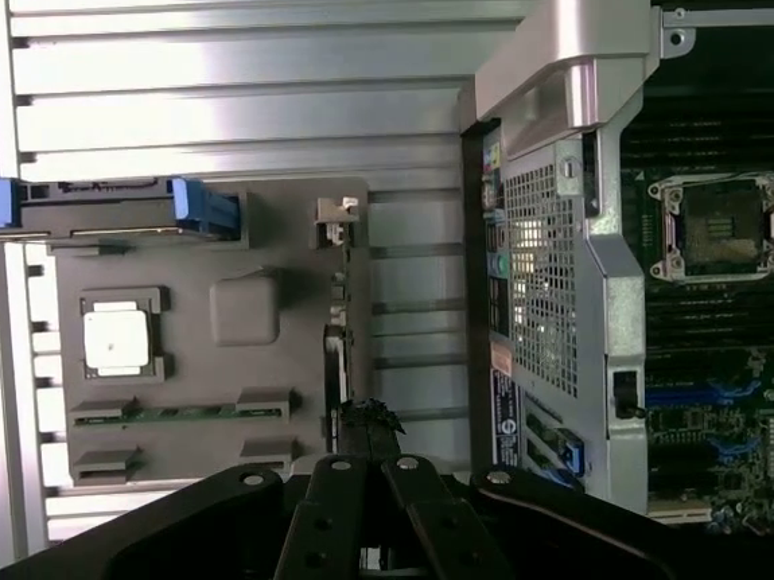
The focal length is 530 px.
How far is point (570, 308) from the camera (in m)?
0.246
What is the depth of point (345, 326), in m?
0.298
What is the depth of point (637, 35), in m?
0.211
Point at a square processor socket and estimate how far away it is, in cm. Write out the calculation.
Location: (715, 213)
Edge pixels: (711, 175), (711, 281)
Size in the image = 281 − 175 = 106 px
True size ≈ 7.4 cm
Depth = focal length × true size / size in the image = 530 × 7.4 / 106 = 37.0 cm
